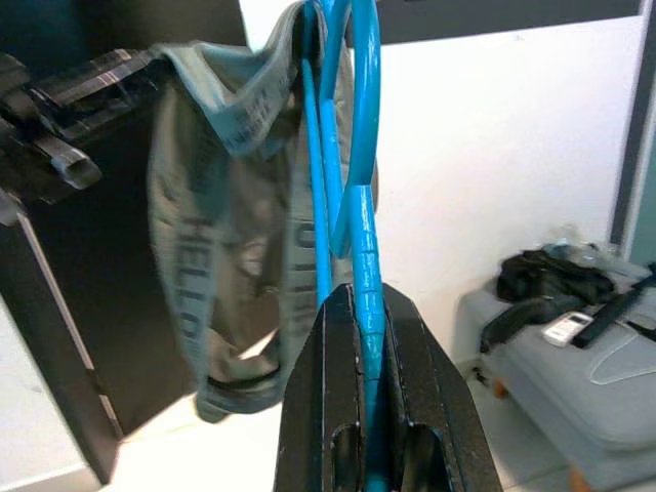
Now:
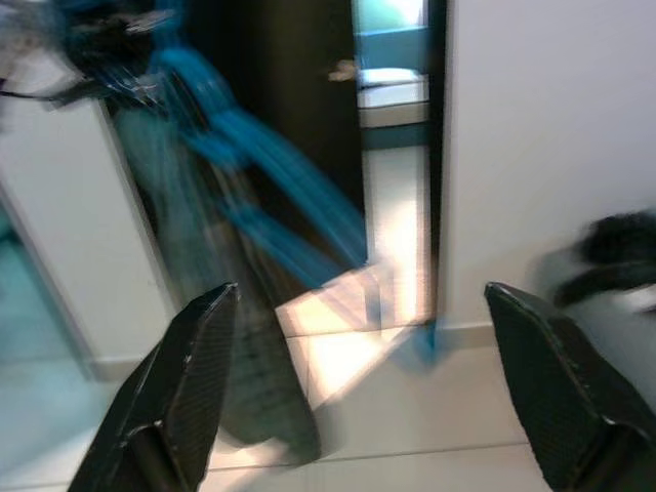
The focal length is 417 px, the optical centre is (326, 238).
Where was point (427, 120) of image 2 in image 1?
hidden
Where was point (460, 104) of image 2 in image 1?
hidden
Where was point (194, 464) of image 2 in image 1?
on the gripper
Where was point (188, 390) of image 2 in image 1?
on the gripper
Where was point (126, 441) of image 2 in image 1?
on the gripper
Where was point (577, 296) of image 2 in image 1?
[500, 337]
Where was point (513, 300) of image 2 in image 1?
on the gripper
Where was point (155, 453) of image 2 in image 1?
on the gripper
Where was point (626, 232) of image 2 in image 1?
[532, 267]
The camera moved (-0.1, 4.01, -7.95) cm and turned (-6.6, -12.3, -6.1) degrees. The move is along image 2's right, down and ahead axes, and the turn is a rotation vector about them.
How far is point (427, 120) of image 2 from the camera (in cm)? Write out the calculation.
Same point in image 1: hidden, so can't triangulate
Estimated depth ≈ 104.2 cm
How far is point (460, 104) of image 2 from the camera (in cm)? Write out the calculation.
Same point in image 1: hidden, so can't triangulate
Estimated depth ≈ 96.5 cm
